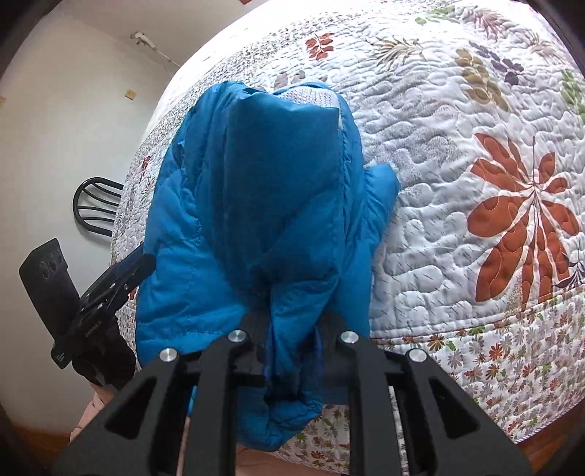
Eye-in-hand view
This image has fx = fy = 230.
Query: Please estimate how far the surface at 275,148 lies from the surface at 476,290. Reply in plain English.
Result: It comes to 0.156 m.
Query: Point to a quilt, then give the depth in m. If something is missing from the image, reply "can't see it".
Result: 456,147, 0.133 m
Query: What's the camera depth reading for the surface at 129,243? Reply in plain English.
Result: 0.485 m.
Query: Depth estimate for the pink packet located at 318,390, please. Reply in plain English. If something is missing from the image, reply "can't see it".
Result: can't see it
